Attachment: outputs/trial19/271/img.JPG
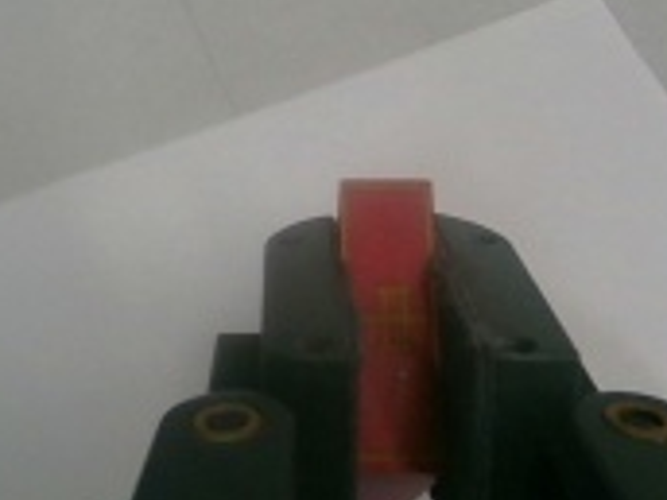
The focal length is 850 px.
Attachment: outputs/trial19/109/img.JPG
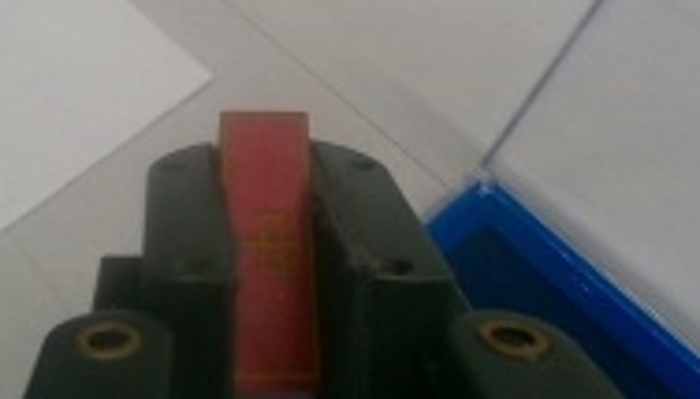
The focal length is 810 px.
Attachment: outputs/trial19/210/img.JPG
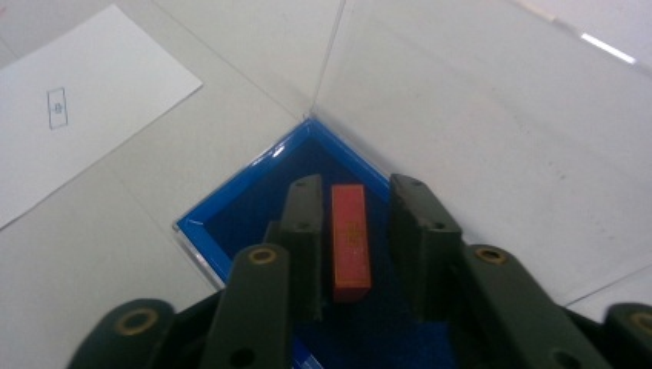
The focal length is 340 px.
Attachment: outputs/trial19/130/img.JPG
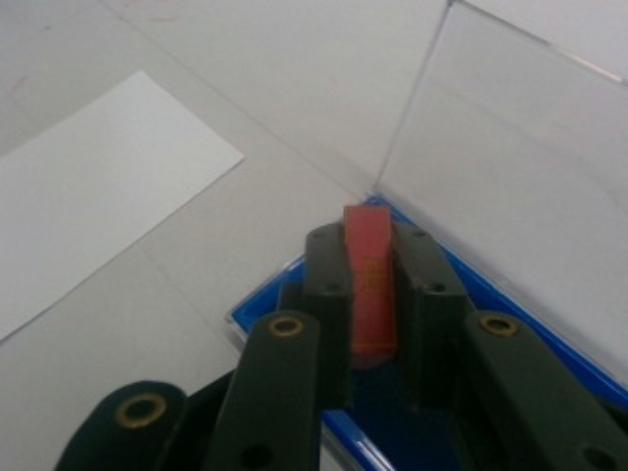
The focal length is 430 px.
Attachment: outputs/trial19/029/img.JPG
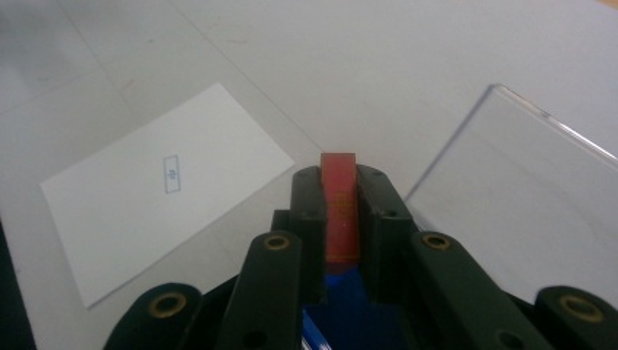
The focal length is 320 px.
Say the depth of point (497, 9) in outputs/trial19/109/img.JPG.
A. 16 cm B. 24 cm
B. 24 cm
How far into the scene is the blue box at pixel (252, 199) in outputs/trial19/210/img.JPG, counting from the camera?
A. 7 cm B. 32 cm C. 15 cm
C. 15 cm
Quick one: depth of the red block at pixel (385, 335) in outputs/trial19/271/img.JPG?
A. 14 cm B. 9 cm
B. 9 cm
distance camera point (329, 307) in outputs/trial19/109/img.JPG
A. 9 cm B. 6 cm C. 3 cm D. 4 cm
A. 9 cm
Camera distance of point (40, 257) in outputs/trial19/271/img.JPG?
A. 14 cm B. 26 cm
A. 14 cm
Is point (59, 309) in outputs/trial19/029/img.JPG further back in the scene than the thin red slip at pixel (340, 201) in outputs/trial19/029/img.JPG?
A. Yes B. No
A. Yes
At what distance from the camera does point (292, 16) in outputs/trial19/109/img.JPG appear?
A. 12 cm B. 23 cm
B. 23 cm
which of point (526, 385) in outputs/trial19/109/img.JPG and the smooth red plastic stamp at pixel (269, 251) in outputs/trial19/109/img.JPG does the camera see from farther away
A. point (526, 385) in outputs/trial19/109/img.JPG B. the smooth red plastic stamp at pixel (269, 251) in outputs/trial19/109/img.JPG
B. the smooth red plastic stamp at pixel (269, 251) in outputs/trial19/109/img.JPG
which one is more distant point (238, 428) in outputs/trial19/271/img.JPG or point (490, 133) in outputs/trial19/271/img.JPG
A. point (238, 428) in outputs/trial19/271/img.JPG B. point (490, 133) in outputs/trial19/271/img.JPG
B. point (490, 133) in outputs/trial19/271/img.JPG
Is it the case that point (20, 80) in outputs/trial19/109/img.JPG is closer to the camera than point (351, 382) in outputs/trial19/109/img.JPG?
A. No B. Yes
A. No
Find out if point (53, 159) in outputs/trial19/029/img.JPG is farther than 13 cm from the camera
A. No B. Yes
B. Yes
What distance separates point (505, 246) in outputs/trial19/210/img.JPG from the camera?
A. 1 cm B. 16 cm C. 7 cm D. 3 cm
B. 16 cm
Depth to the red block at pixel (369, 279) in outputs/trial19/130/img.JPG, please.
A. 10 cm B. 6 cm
A. 10 cm
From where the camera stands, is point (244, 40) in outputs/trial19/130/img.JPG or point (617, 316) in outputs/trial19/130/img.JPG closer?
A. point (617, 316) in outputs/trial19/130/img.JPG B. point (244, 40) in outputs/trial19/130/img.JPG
A. point (617, 316) in outputs/trial19/130/img.JPG
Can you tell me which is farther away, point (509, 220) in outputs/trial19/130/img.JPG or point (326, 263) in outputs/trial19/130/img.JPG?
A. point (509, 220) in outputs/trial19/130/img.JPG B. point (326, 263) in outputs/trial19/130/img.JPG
A. point (509, 220) in outputs/trial19/130/img.JPG
